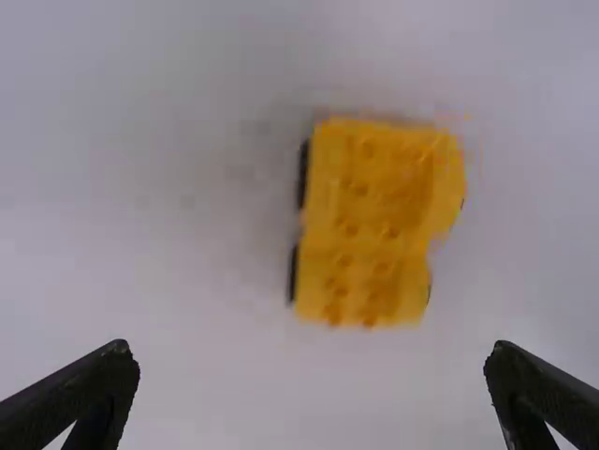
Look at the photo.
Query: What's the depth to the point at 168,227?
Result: It's roughly 15.9 centimetres from the lens.
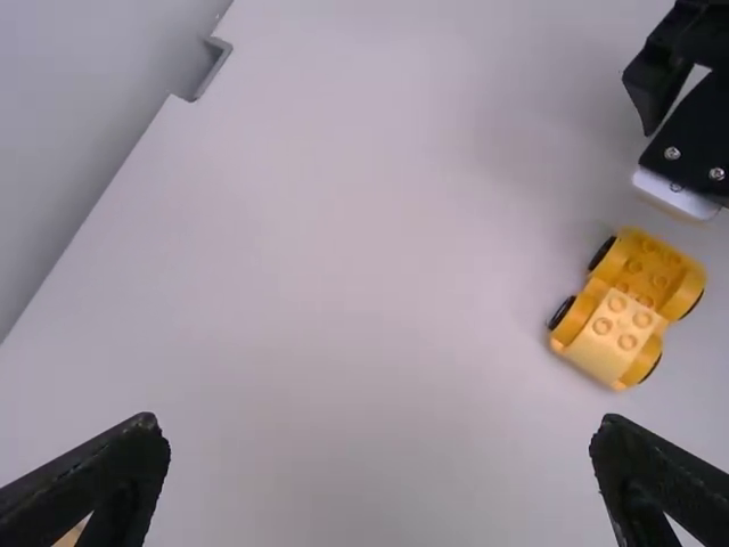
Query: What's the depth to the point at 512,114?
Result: It's roughly 33.7 centimetres from the lens.
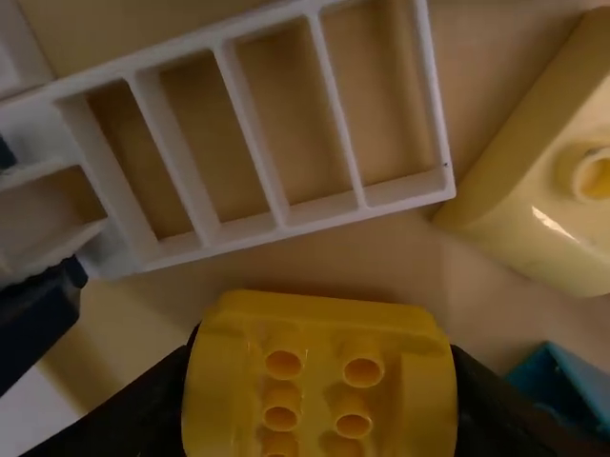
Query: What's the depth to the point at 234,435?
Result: It's roughly 7.2 centimetres from the lens.
